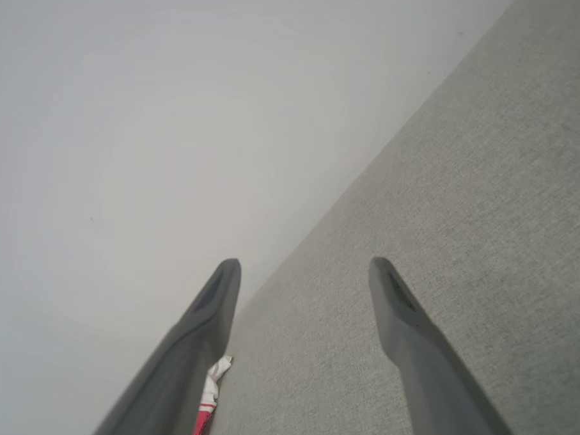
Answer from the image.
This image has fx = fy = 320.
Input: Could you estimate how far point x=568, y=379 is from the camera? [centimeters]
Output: 13.3 cm
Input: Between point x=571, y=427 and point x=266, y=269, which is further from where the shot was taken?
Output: point x=266, y=269
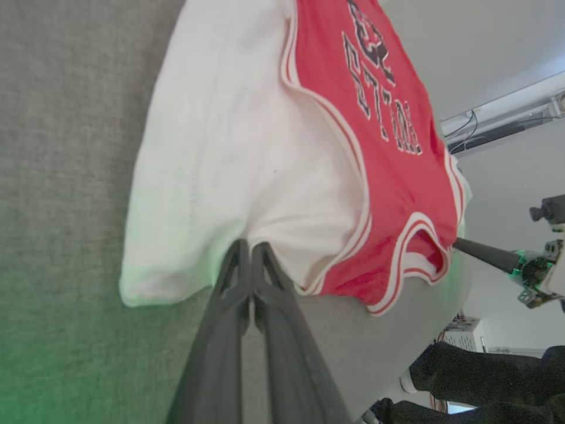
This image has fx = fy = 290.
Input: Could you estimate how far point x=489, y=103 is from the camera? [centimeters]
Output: 121.6 cm
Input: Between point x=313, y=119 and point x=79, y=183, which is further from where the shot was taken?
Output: point x=313, y=119
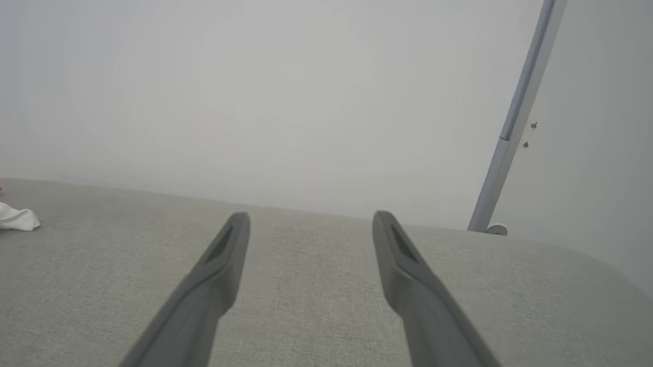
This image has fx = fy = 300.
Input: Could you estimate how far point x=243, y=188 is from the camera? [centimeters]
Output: 60.9 cm
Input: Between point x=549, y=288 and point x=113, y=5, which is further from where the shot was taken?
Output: point x=113, y=5
